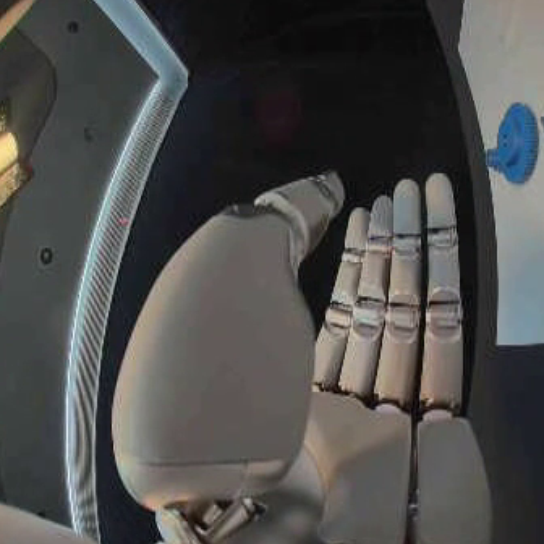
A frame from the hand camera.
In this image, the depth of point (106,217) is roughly 1115 mm.
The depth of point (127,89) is 1122 mm.
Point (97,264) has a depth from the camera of 1089 mm.
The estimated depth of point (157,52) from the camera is 1170 mm.
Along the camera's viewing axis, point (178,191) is 1087 mm out.
